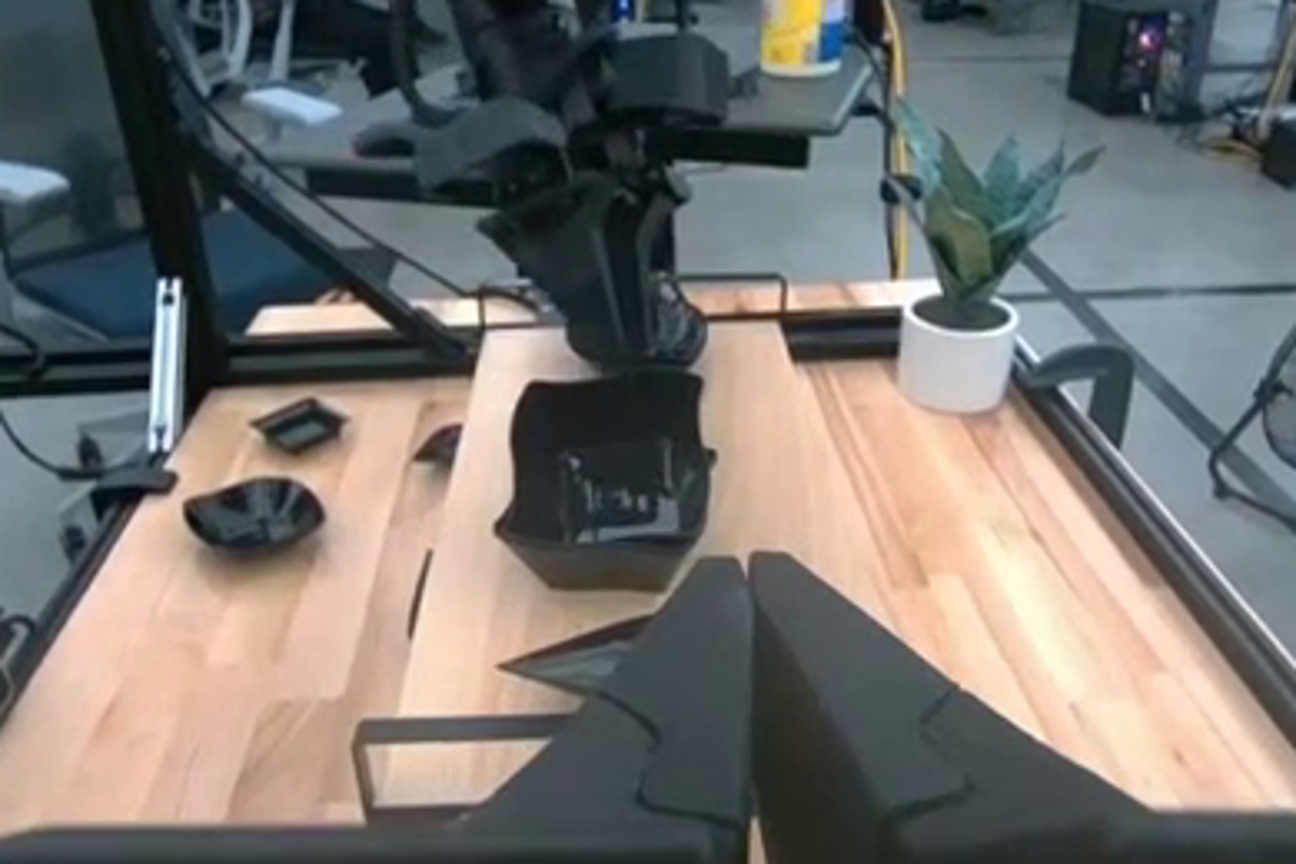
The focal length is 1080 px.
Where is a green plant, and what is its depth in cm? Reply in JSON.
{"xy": [981, 214], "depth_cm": 82.5}
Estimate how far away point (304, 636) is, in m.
0.673
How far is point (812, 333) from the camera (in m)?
1.031
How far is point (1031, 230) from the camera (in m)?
0.856
